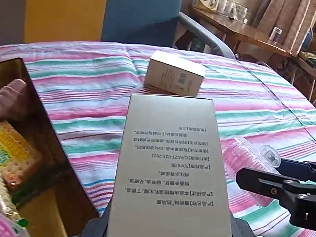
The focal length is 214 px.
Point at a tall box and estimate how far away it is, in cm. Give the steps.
Location: (168, 179)
Edges: (114, 183), (227, 191)
Size in pixels = √((227 − 114)² + (191 − 183)²) = 113 px
Physical size ≈ 5.1 cm
Distance from the camera = focal length × physical size / size in pixels = 214 × 5.1 / 113 = 9.7 cm
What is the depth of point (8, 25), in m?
0.643
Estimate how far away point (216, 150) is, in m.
0.104
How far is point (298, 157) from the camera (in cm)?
33.0
